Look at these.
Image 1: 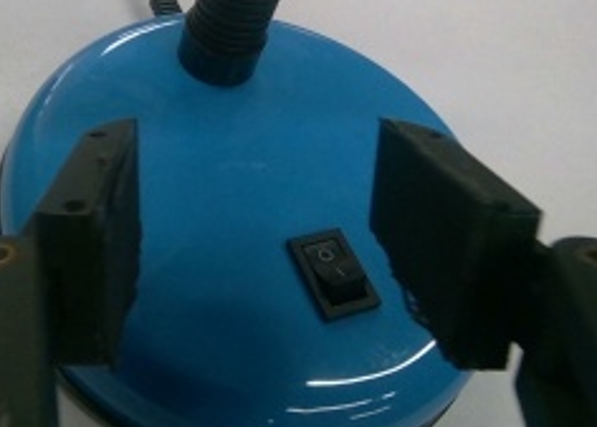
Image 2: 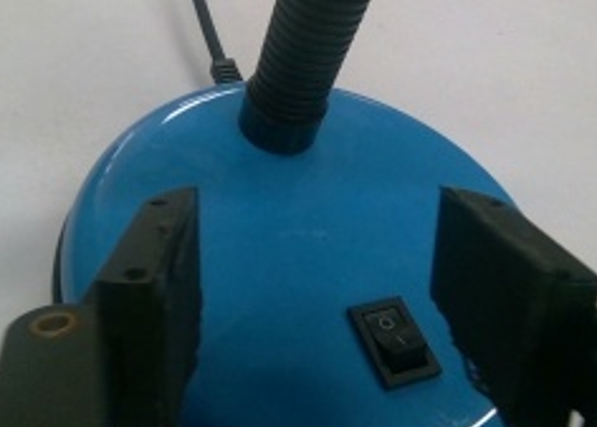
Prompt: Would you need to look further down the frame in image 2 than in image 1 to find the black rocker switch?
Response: Yes

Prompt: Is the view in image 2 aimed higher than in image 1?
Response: Yes

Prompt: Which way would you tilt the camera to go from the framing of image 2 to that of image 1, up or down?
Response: Down

